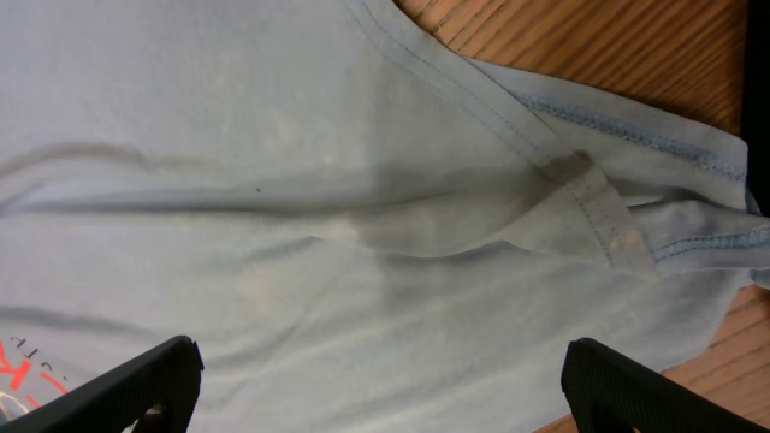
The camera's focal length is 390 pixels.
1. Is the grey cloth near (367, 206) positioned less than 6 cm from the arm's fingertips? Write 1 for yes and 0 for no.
0
